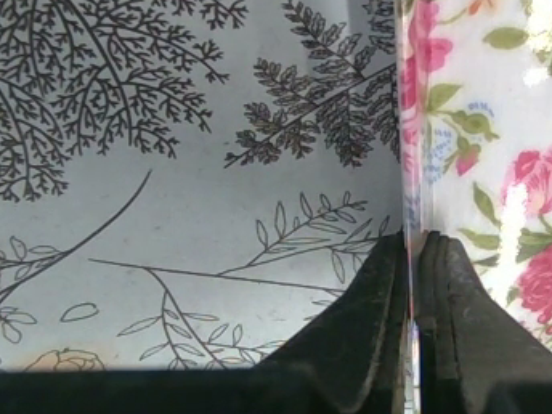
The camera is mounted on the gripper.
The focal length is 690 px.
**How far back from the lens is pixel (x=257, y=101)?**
127 millimeters.

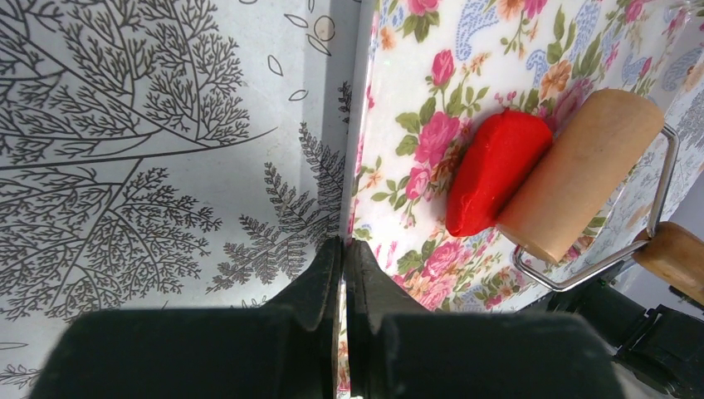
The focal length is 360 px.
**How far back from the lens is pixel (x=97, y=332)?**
32 millimeters.

